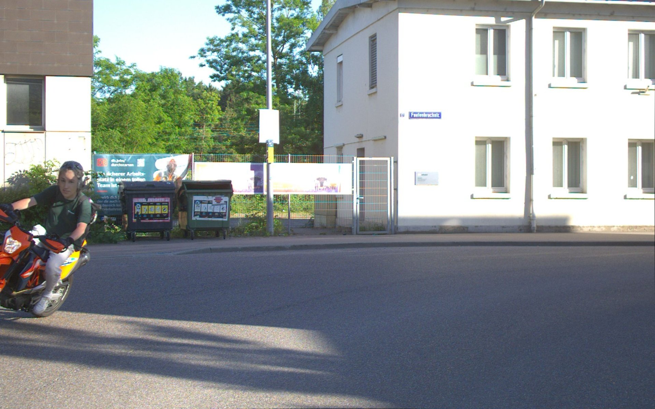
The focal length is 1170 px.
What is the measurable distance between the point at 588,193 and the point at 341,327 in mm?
21073

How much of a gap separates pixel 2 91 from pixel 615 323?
18.6 metres

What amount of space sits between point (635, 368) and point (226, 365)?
3.66m

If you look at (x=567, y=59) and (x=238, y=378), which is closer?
(x=238, y=378)

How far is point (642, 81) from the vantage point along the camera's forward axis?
3272 centimetres

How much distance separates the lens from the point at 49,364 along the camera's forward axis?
9669mm

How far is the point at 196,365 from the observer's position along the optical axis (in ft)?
31.7

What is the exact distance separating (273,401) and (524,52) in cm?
2474

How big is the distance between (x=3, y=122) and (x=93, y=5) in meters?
3.57

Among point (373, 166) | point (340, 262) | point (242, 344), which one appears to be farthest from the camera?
point (373, 166)

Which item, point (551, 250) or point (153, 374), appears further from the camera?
point (551, 250)

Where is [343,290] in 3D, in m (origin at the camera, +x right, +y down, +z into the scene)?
(0.26, 1.26, 16.44)

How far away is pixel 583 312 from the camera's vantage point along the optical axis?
1465 centimetres

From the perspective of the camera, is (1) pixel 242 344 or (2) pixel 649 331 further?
(2) pixel 649 331

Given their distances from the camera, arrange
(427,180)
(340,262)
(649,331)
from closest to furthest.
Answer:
(649,331) → (340,262) → (427,180)

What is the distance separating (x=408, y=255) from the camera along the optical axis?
79.3ft

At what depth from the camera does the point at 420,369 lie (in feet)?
32.5

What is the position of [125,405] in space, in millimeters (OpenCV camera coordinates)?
(-1373, 1396, 8017)

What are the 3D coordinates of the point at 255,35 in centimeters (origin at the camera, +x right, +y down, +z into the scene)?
(-420, -980, 6980)

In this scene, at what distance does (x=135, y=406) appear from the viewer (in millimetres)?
7944

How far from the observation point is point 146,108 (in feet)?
174

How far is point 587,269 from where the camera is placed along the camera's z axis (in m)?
21.6

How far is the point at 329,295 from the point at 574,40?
18.7 meters
